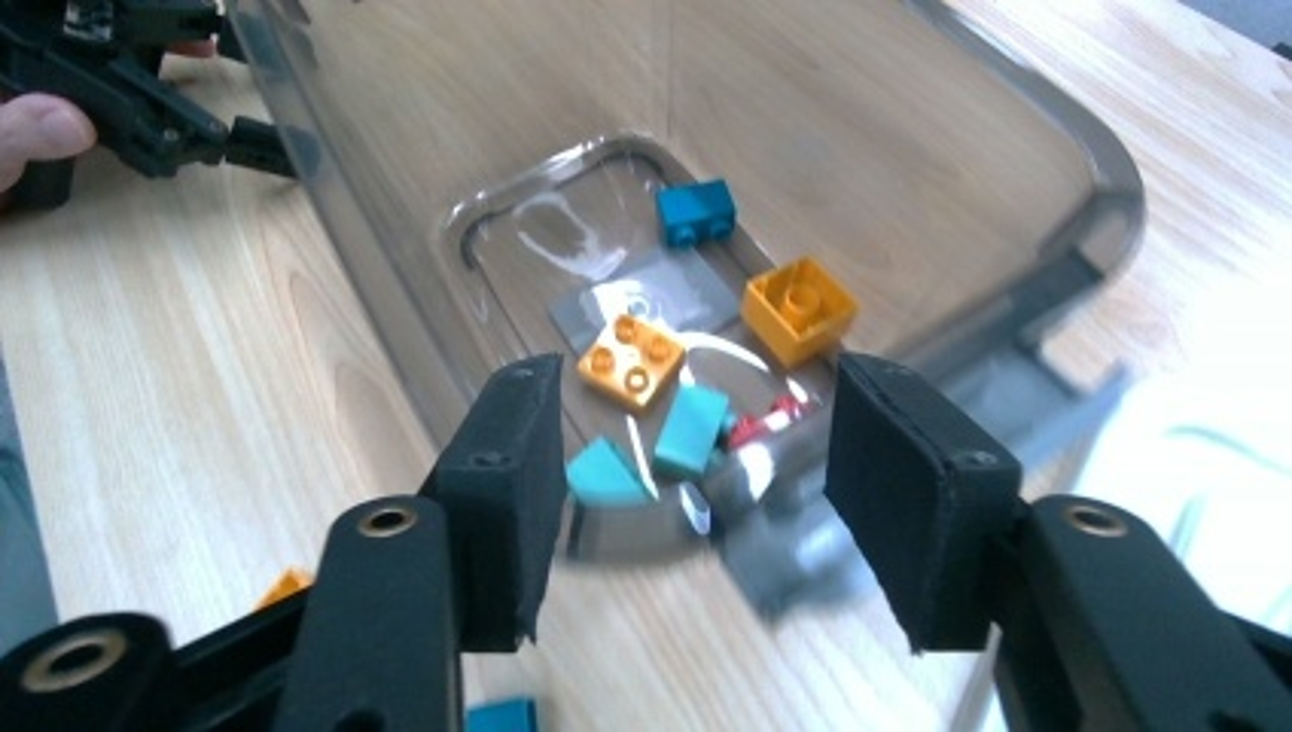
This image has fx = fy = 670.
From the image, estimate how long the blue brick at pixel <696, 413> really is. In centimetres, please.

approx. 3.4 centimeters

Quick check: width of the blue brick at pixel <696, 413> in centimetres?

approx. 2.0 centimeters

